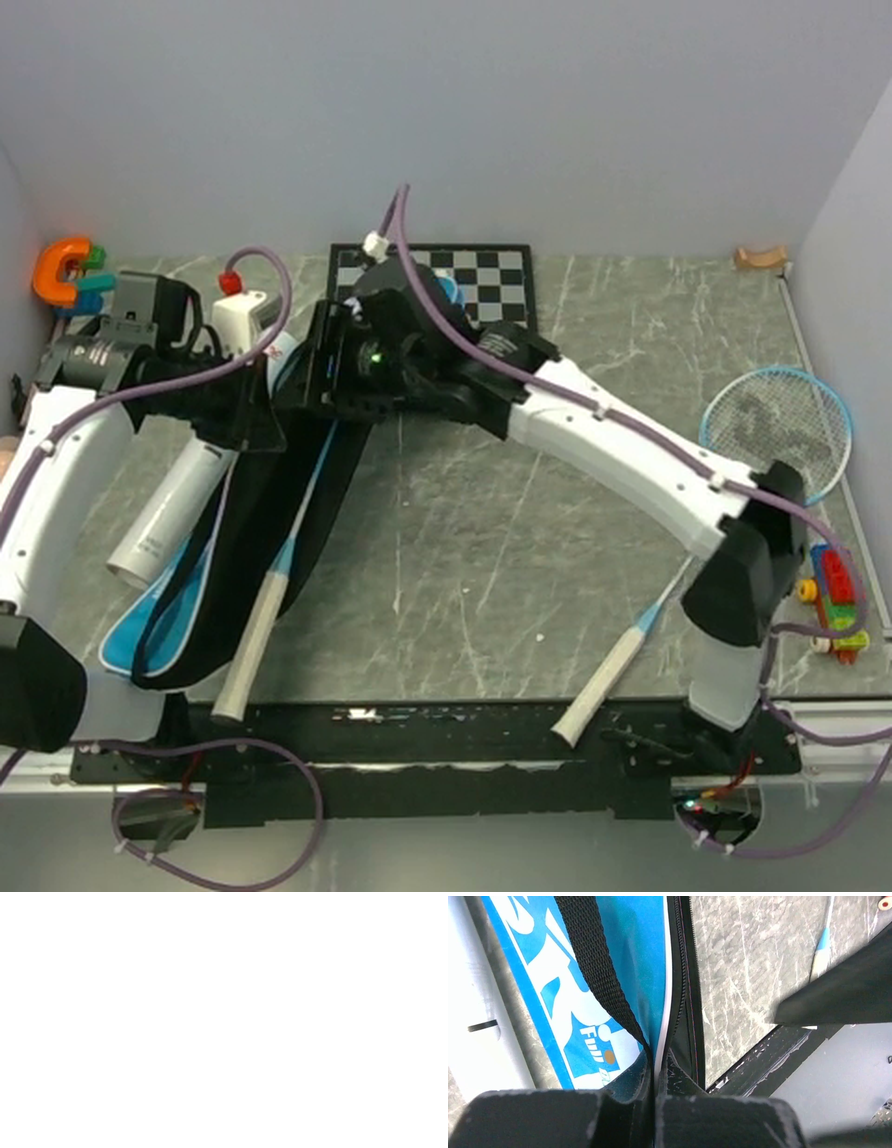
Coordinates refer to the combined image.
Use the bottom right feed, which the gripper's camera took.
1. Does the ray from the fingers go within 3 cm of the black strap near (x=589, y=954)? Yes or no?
no
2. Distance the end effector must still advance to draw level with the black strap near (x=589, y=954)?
Looks like 2.0 cm.
